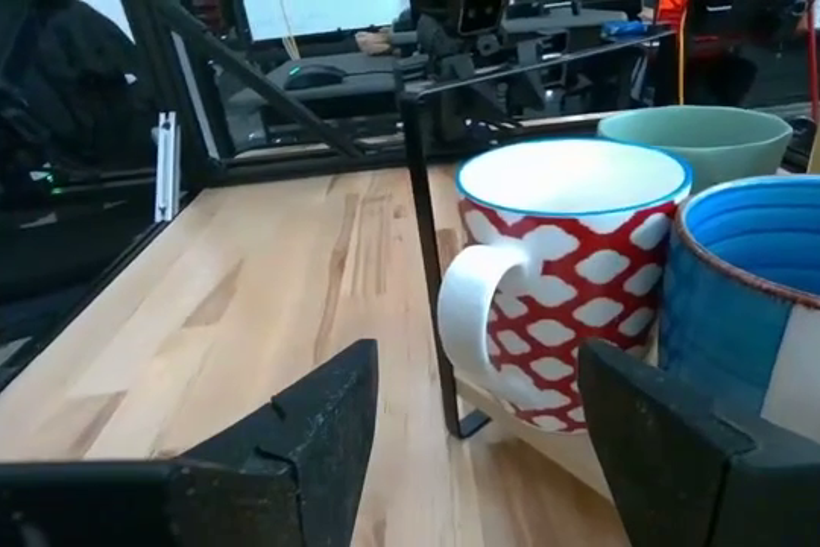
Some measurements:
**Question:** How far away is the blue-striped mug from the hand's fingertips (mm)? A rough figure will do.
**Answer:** about 68 mm

